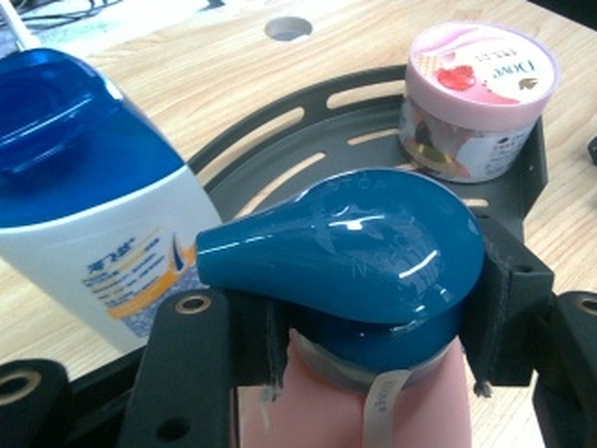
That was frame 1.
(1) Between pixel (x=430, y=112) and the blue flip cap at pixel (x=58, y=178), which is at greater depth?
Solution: Pixel (x=430, y=112).
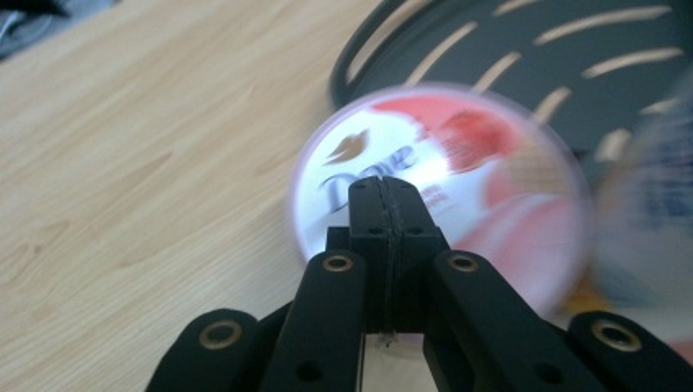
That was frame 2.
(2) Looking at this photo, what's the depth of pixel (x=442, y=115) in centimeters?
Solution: 13 centimeters.
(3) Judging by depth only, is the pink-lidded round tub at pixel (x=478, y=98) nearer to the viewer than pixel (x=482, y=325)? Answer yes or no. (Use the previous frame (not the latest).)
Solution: No.
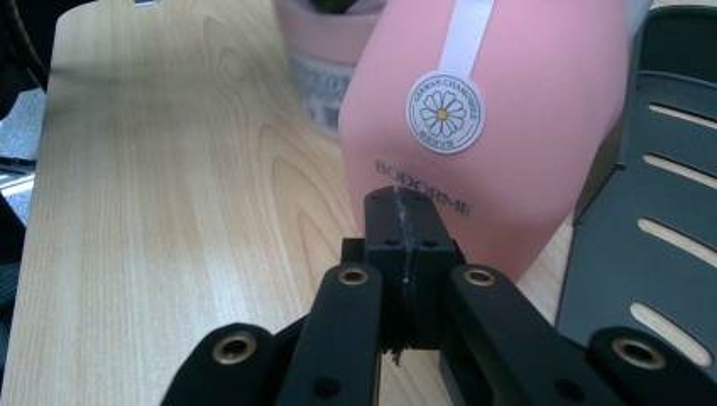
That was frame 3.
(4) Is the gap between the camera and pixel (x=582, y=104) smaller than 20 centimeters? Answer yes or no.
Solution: Yes.
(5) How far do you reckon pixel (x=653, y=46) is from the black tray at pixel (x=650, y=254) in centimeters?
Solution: 12 centimeters.
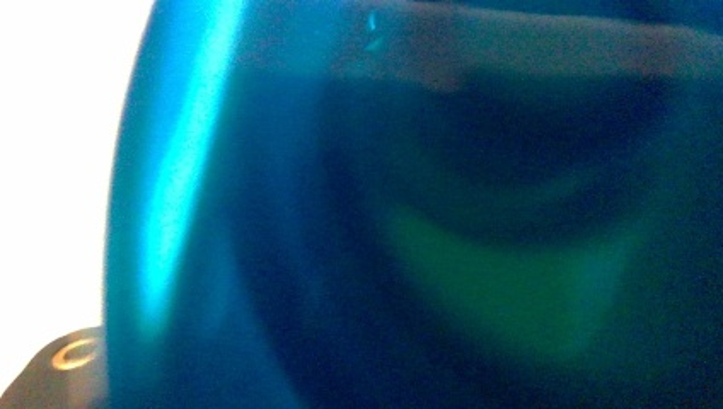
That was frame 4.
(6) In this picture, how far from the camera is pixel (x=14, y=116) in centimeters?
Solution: 24 centimeters.
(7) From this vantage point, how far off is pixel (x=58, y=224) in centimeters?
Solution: 22 centimeters.
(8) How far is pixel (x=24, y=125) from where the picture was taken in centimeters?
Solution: 24 centimeters.
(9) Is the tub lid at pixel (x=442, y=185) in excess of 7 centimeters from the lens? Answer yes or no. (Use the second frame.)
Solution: Yes.
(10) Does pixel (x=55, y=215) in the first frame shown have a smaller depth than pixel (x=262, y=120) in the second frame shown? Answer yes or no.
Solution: Yes.
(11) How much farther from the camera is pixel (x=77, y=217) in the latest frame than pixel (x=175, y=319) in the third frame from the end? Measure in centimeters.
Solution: 4 centimeters.
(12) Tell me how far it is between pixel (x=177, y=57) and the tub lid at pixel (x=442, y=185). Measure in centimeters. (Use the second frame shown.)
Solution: 25 centimeters.
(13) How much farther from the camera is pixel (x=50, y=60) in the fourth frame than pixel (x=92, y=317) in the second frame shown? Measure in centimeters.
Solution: 7 centimeters.
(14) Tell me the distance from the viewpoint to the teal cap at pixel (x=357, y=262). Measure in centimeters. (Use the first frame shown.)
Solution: 7 centimeters.
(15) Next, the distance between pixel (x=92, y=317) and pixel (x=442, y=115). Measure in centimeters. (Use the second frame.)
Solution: 20 centimeters.
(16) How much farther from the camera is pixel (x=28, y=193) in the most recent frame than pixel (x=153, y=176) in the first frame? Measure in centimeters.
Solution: 11 centimeters.
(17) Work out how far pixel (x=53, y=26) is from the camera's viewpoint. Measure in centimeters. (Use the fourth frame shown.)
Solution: 26 centimeters.
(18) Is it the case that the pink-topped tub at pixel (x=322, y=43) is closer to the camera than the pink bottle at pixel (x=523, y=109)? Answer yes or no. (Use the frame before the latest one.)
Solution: No.
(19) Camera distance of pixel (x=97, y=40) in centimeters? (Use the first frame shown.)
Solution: 156 centimeters.
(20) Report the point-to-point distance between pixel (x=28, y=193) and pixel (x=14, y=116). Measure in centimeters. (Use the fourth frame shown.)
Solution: 6 centimeters.
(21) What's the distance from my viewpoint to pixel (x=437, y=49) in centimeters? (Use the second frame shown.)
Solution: 24 centimeters.
